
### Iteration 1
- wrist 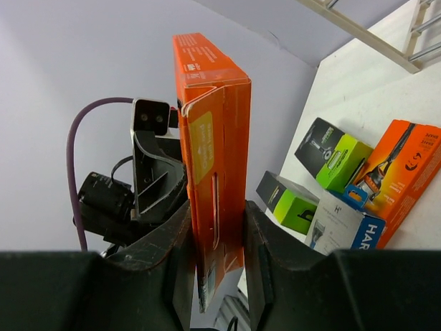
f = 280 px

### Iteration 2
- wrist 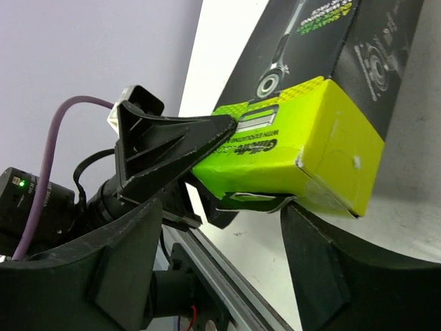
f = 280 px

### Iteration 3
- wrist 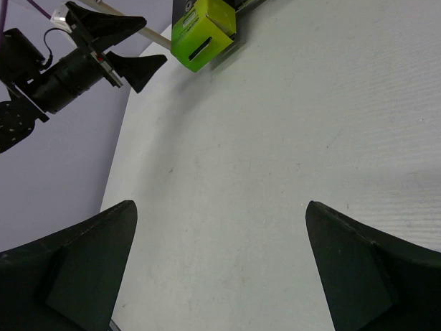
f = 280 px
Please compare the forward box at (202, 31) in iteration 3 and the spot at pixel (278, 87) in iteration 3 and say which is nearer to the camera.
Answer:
The spot at pixel (278, 87) in iteration 3.
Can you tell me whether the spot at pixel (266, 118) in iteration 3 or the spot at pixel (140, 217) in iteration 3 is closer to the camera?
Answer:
The spot at pixel (266, 118) in iteration 3.
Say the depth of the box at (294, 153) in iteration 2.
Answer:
About 12.1 cm.
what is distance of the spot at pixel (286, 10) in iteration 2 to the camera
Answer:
About 20.1 cm.
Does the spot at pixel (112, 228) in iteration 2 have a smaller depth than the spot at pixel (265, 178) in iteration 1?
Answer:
Yes.
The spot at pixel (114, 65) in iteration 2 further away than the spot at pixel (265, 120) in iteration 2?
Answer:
Yes.
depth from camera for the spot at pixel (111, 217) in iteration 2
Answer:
About 24.5 cm.
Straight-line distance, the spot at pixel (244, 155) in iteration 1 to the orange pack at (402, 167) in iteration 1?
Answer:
About 35.2 cm.
